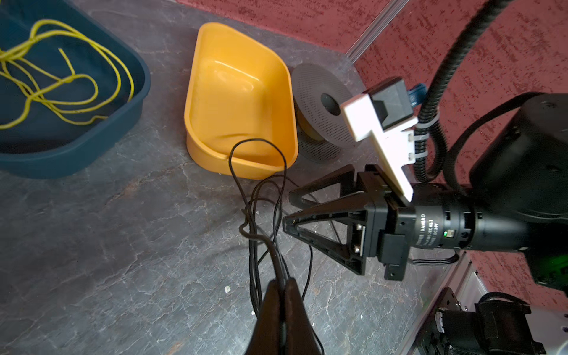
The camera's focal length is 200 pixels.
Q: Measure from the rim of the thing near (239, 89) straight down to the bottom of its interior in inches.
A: 2.5
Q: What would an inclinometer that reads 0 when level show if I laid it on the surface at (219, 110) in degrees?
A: 1
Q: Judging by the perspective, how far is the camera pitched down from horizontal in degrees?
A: 50
